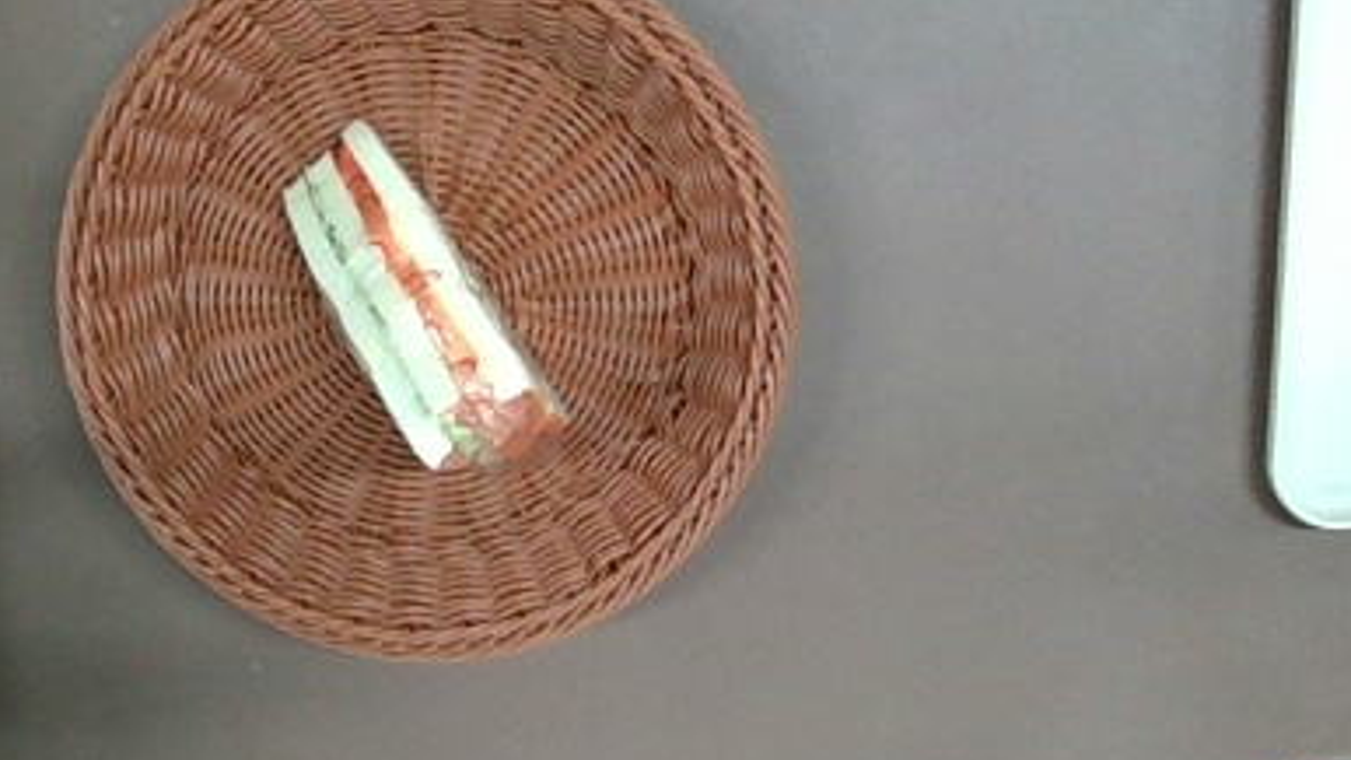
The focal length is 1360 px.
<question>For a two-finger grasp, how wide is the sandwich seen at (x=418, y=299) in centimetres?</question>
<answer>5.4 cm</answer>
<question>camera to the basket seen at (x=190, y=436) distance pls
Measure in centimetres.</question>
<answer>58.1 cm</answer>
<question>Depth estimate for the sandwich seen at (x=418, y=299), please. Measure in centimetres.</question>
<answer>49.3 cm</answer>
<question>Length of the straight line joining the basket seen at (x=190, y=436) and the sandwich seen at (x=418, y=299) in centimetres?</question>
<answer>14.4 cm</answer>
